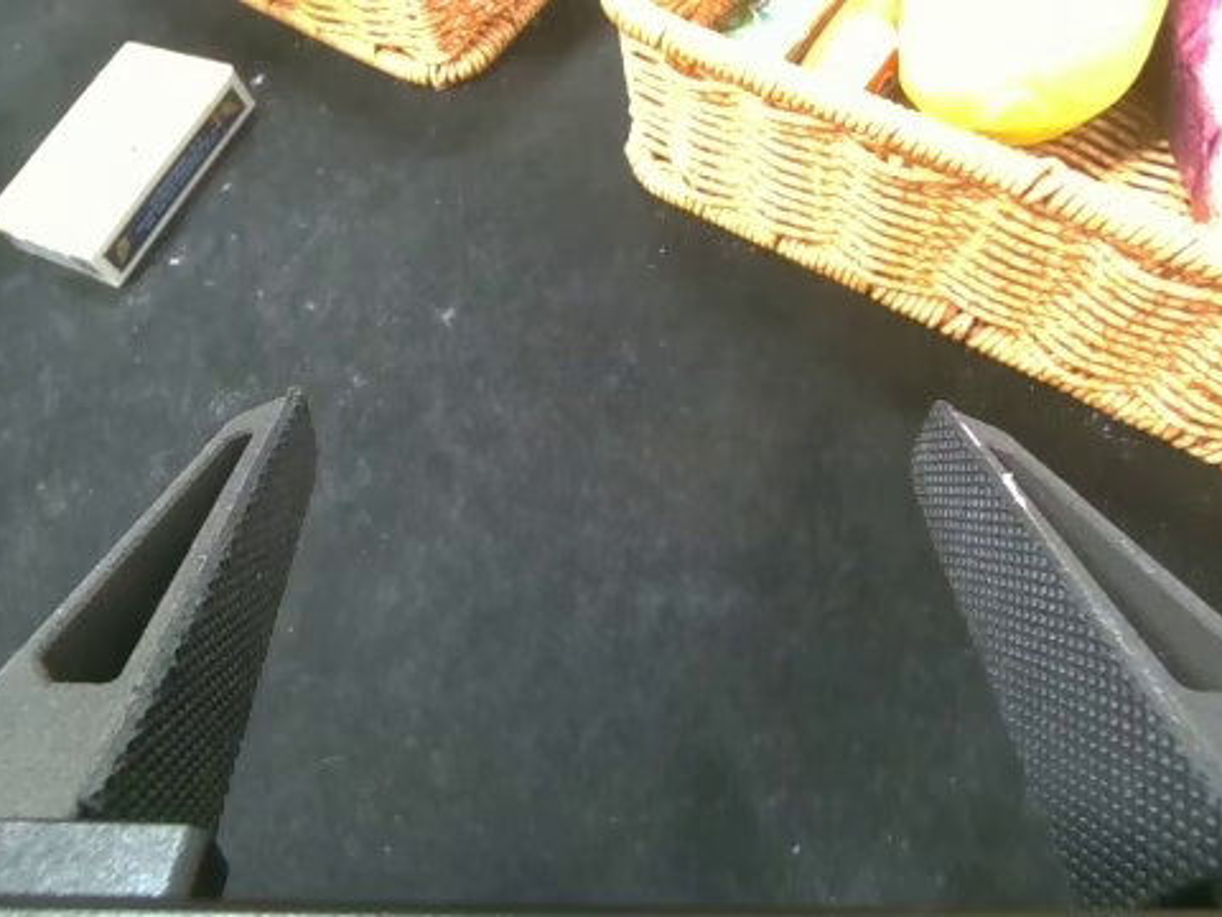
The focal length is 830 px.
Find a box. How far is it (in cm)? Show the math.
Location: (85, 207)
Endpoints: (47, 258), (197, 58)
Span in the image = sqrt((197 - 47)^2 + (258 - 58)^2) = 250 px
True span: about 9.7 cm
Depth = focal length * true span / span in the image = 830 * 9.7 / 250 = 32.2 cm
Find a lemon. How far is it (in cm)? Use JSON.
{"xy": [1019, 67], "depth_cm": 21.7}
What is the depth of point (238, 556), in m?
0.100
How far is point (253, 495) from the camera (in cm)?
10.4
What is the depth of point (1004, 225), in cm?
19.0
